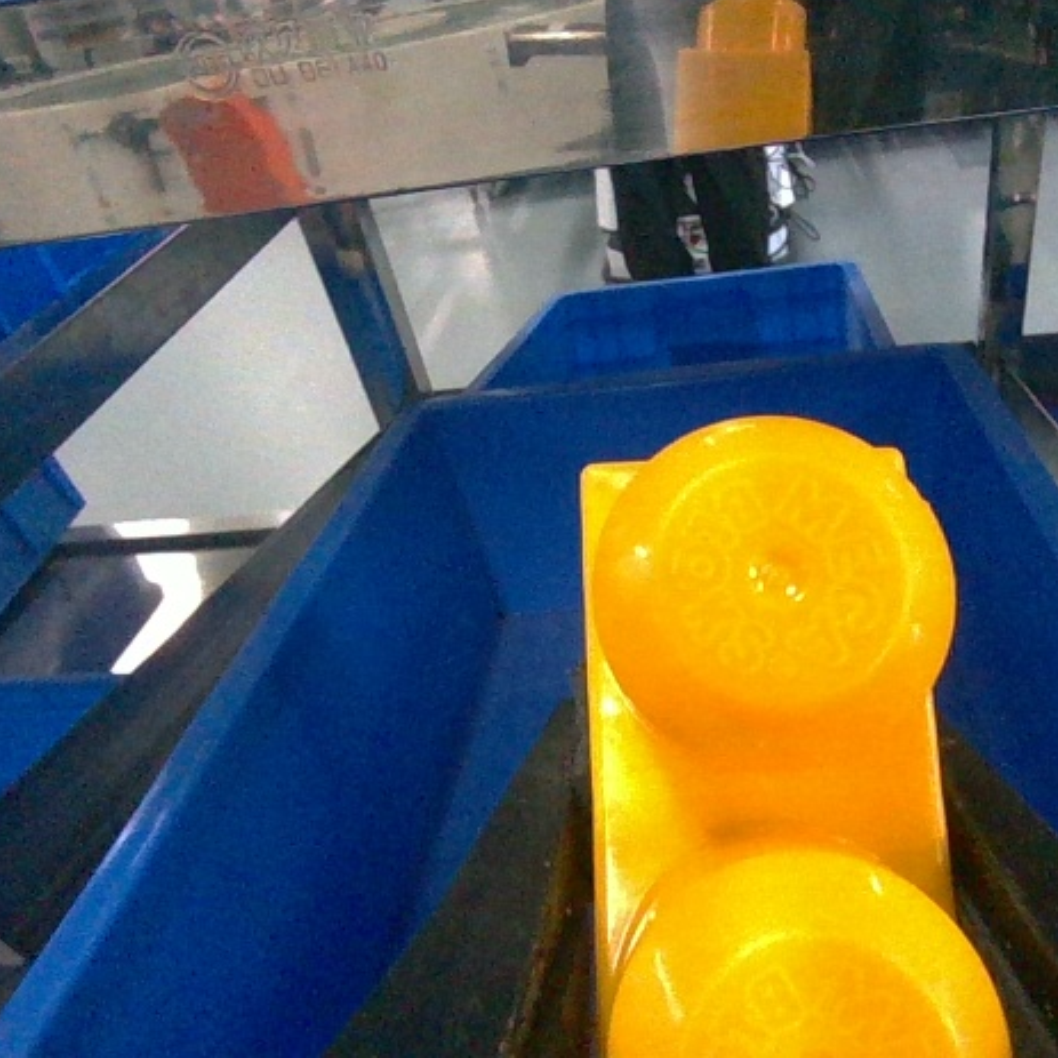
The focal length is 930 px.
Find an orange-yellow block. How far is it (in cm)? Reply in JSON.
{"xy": [768, 579], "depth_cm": 6.7}
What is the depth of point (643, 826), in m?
0.073
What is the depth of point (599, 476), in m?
0.083
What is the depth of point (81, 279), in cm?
68.8
